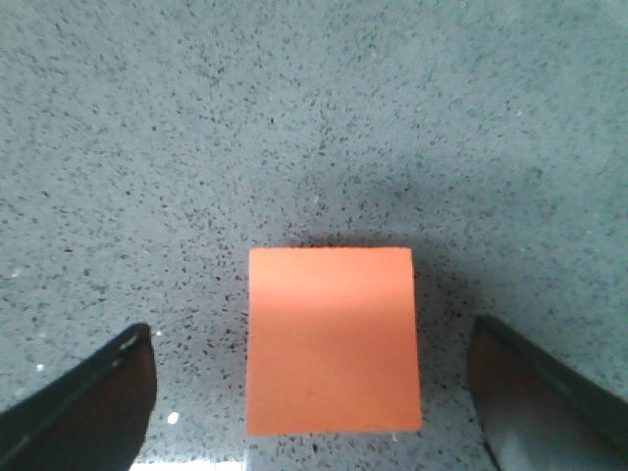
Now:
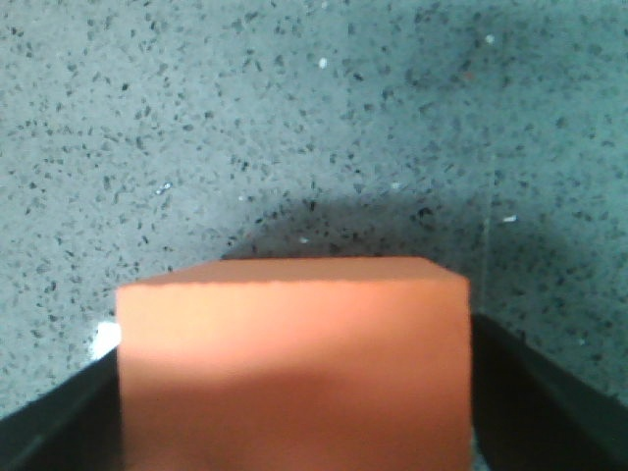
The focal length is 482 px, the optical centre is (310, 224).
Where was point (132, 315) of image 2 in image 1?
moved
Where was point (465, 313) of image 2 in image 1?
moved
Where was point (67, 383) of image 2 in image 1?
on the gripper
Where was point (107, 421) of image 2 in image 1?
on the gripper
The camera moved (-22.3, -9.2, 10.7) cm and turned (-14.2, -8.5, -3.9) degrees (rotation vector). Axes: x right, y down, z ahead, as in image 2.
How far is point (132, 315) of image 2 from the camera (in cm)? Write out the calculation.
Match in image 1: it moved, so can't triangulate
Estimated depth ≈ 8.2 cm
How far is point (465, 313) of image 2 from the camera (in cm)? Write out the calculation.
Match in image 1: it moved, so can't triangulate
Estimated depth ≈ 7.9 cm
